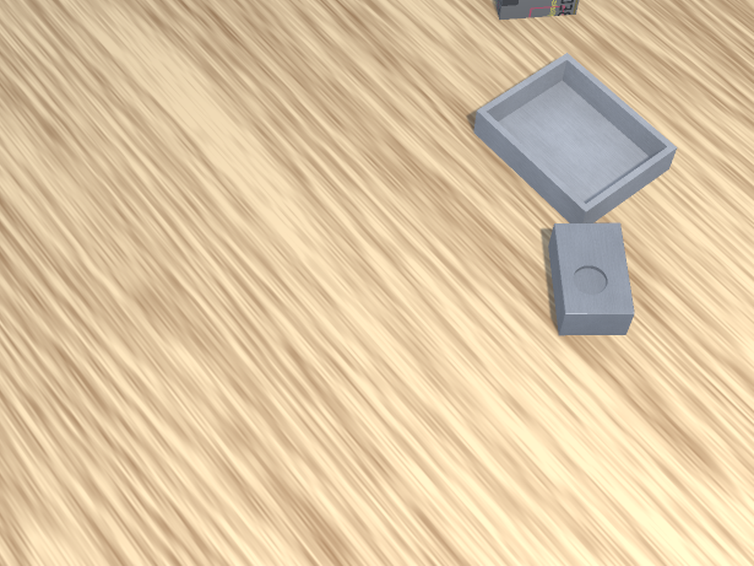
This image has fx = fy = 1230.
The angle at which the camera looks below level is 58°.
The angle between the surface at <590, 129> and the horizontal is 0°.
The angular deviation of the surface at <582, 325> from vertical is 0°.
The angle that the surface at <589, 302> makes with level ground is 0°.
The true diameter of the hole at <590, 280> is 1 inch.
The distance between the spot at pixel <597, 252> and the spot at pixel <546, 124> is 7 inches.
